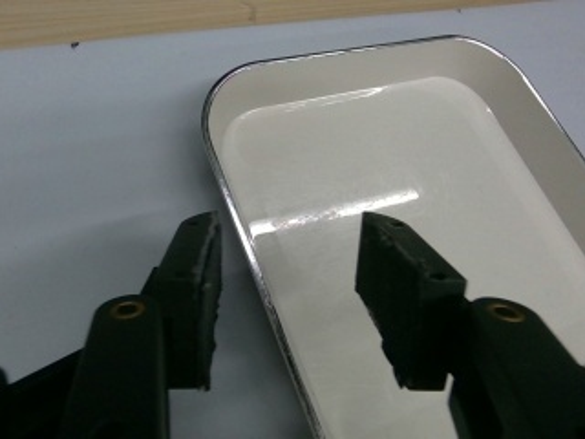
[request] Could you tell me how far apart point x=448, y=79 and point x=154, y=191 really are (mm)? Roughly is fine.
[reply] 159
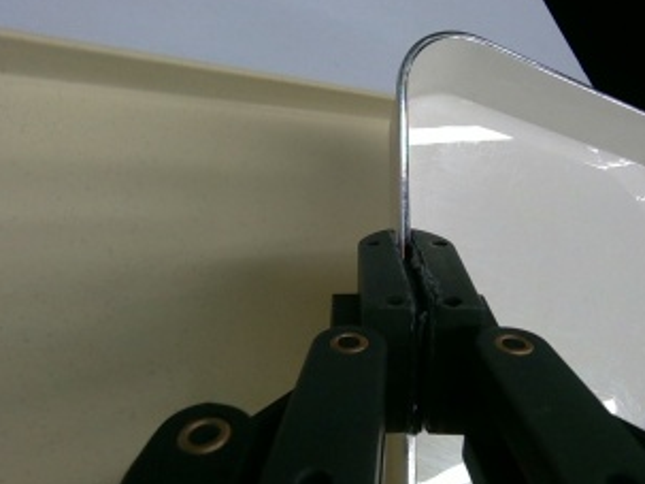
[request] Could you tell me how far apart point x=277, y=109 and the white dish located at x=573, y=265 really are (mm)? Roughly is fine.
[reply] 135
